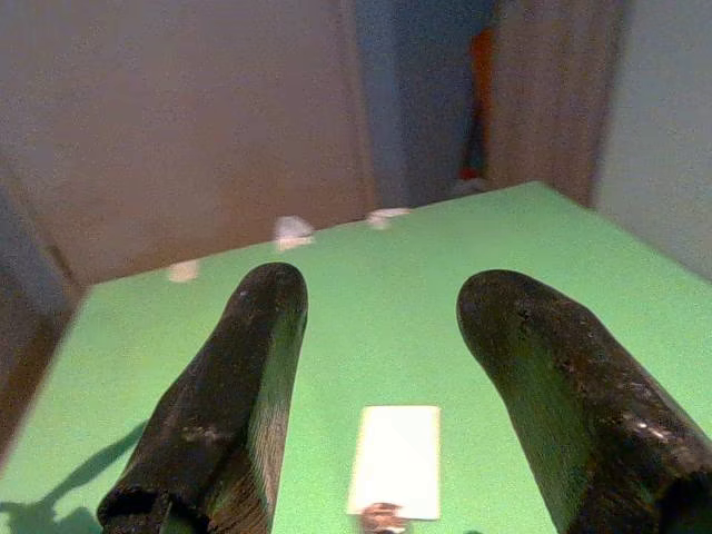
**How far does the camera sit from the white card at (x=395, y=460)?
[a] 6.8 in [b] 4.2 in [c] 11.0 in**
c

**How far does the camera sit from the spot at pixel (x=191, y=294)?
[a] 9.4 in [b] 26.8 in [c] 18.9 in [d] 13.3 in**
c

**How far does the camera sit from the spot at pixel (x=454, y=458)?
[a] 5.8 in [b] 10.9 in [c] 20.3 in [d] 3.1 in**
b

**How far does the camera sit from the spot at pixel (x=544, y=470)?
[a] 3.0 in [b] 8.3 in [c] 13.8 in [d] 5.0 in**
a

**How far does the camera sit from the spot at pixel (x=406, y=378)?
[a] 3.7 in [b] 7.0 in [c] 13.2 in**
c

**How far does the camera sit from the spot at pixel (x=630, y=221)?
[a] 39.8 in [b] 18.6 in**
b

